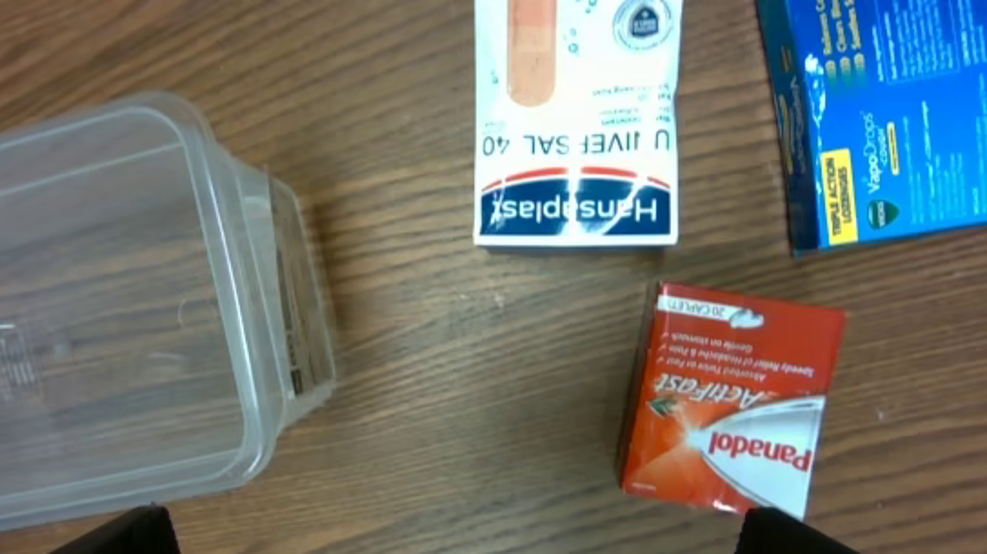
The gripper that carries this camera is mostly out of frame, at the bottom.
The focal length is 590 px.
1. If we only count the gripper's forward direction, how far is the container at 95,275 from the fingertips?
8.6 inches
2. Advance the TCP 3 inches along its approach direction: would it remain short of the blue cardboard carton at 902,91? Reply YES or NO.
YES
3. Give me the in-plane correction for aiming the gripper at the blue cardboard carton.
right 6.5 inches and up 2.4 inches
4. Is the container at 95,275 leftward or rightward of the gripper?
left
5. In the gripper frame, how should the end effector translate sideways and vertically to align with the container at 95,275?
left 7.4 inches and down 1.3 inches
